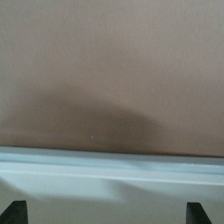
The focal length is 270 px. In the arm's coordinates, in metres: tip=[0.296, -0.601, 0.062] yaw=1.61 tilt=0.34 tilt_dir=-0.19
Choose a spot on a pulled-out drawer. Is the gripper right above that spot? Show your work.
Pulled-out drawer: at (129, 185)
Where the gripper would land: (107, 217)
Offset right in the picture ≈ 0.011 m
Offset up in the picture ≈ -0.009 m (measured in the arm's xy plane; from this camera angle, the point appears above the landing spot)
Picture right, in the arm's axes = (cos(yaw), sin(yaw)) = (cos(1.61), sin(1.61)) = (-0.039, 0.999)
Picture up, in the arm's axes = (-sin(yaw), cos(yaw)) = (-0.999, -0.039)
Move = offset right × picture right + offset up × picture up = 0.011 × (-0.039, 0.999) + (-0.009) × (-0.999, -0.039) = (0.009, 0.011) m
New position = tip + move = (0.296, -0.601) + (0.009, 0.011) = (0.305, -0.590) m
Length of the move = √(0.009² + 0.011²) = 0.014 m
Lined up (within 0.02 m)? 0.014 < 0.02, so yes
